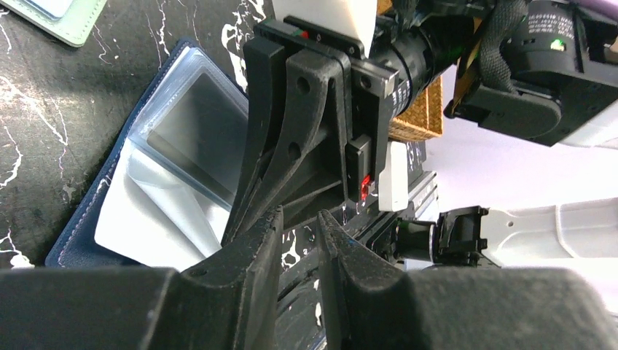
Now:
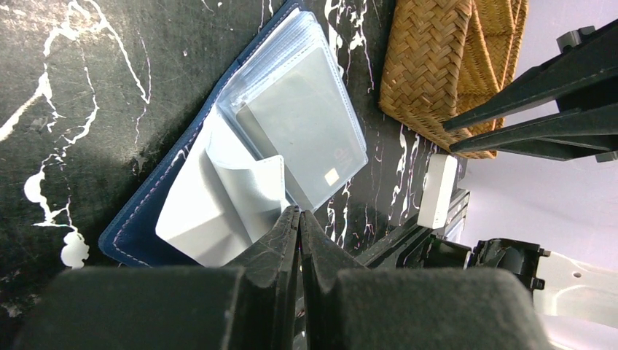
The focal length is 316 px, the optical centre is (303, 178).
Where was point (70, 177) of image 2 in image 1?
[7, 212]
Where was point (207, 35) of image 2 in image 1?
[110, 83]
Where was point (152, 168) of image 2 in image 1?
[81, 195]
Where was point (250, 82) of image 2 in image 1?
[152, 114]
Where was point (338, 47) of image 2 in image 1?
[243, 68]
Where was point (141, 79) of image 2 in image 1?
[56, 127]
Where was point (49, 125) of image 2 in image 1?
out of view
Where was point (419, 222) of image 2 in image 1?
[381, 208]
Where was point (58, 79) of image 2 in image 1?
out of view
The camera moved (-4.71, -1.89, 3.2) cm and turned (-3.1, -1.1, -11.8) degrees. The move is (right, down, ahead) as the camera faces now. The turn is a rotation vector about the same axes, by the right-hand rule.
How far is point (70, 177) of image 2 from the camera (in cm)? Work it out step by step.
Same point in image 1: (7, 212)
Lens distortion: small
Corrected for the turn = (7, 212) rotated by (3.1, 1.1, 11.8) degrees = (19, 135)
Shift in x = 19 - 70 = -51 px
Pixels from centre = 19 - 303 = -284 px
Depth = (focal length × move right - pixels from centre × move ahead) / shift = (316 × (-4.71) - (-284) × 3.2) / (-51) = (-1488.36 - (-908.8)) / (-51) = -579.56 / (-51) = 11.4 cm
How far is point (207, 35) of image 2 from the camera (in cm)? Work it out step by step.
Same point in image 1: (110, 83)
Lens distortion: small
Corrected for the turn = (110, 83) rotated by (3.1, 1.1, 11.8) degrees = (140, 28)
Shift in x = 140 - 207 = -67 px
Pixels from centre = 140 - 303 = -163 px
Depth = (focal length × move right - pixels from centre × move ahead) / shift = (316 × (-4.71) - (-163) × 3.2) / (-67) = (-1488.36 - (-521.6)) / (-67) = -966.76 / (-67) = 14.4 cm
